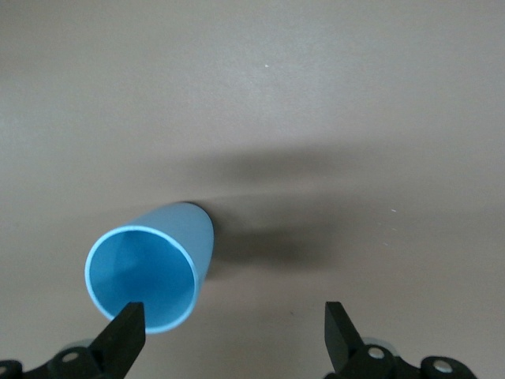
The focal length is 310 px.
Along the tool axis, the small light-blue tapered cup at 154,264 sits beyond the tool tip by 4.5 in.
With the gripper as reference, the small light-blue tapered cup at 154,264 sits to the left.
